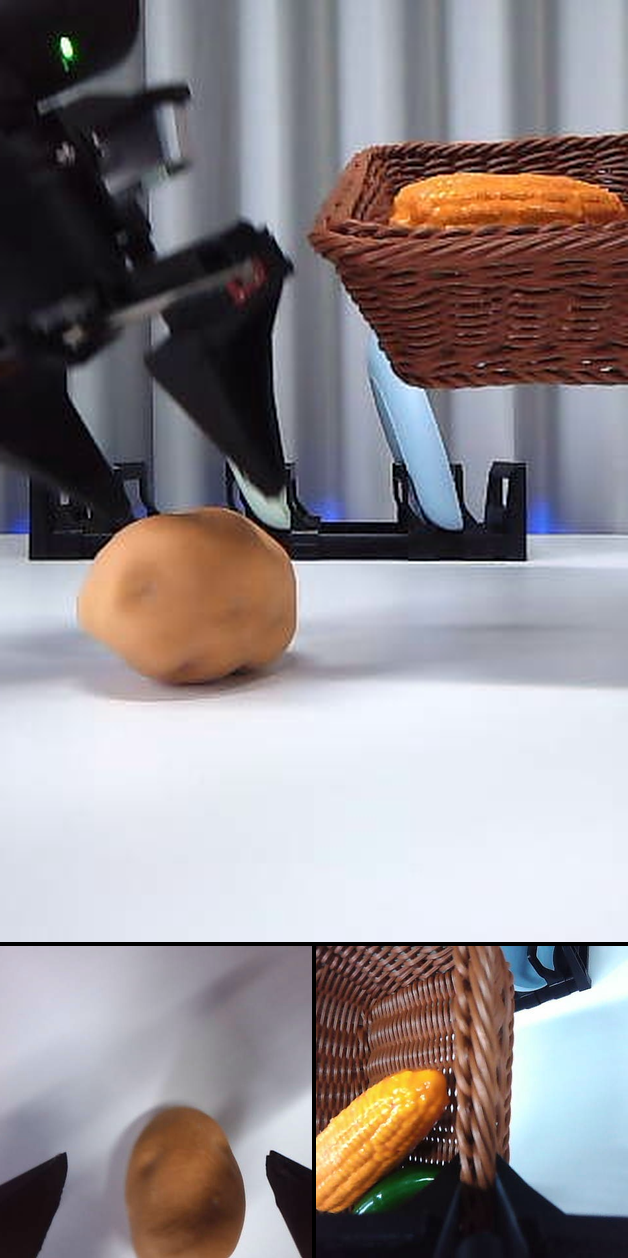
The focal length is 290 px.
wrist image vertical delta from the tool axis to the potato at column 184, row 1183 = down by 21 mm
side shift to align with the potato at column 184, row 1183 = right by 8 mm
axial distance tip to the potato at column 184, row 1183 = 13 mm
